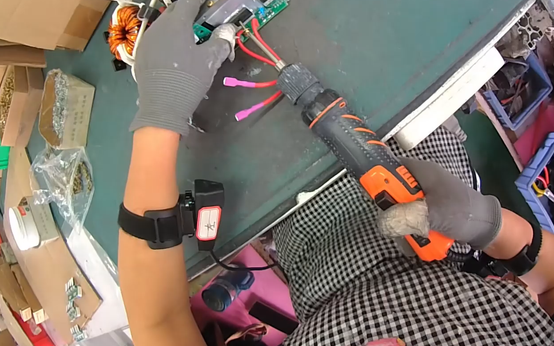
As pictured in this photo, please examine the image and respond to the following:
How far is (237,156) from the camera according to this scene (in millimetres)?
296

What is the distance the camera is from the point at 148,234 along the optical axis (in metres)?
0.214

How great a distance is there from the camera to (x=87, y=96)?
0.343m

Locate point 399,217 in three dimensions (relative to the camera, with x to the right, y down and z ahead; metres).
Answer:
(0.092, 0.036, 0.192)

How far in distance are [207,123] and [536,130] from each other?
81.1cm

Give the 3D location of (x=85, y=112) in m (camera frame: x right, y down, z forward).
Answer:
(-0.309, -0.084, 0.353)

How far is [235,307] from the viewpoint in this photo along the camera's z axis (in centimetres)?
85.0

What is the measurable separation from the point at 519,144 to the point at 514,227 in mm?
540

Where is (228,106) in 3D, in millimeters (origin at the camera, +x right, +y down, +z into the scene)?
(-54, -72, 293)

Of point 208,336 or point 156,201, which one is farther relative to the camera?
point 208,336

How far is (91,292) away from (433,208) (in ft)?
2.061

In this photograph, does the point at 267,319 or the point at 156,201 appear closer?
the point at 156,201

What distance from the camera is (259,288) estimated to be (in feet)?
2.632

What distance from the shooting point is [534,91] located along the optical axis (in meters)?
0.463

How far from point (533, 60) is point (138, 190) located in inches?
33.27

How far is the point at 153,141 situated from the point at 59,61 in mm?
446

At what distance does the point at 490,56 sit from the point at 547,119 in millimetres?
556

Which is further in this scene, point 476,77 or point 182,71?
point 476,77

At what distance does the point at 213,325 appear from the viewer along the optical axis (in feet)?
2.767

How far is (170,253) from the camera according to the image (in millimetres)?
234

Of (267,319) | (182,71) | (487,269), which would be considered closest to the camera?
(182,71)

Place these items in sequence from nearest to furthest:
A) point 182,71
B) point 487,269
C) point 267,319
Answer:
point 182,71
point 487,269
point 267,319

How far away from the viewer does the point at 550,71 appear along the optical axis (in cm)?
44.2
